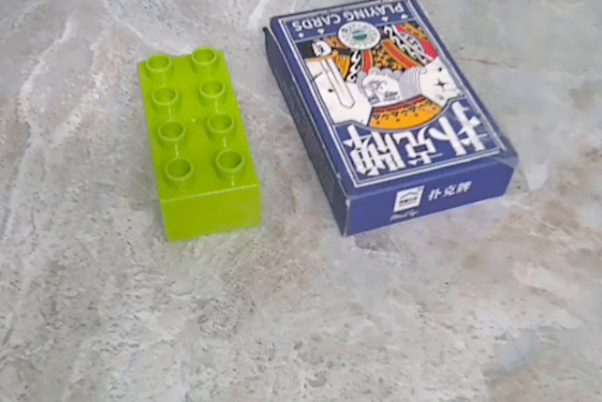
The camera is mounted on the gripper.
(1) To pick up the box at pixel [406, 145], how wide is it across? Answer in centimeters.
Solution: 6.3 centimeters
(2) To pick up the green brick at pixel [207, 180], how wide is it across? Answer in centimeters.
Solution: 3.2 centimeters
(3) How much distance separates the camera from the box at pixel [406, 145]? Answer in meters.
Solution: 0.209 meters
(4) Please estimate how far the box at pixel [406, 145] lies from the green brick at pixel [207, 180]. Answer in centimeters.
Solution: 6.7 centimeters
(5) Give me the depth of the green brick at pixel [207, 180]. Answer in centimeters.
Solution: 20.0 centimeters
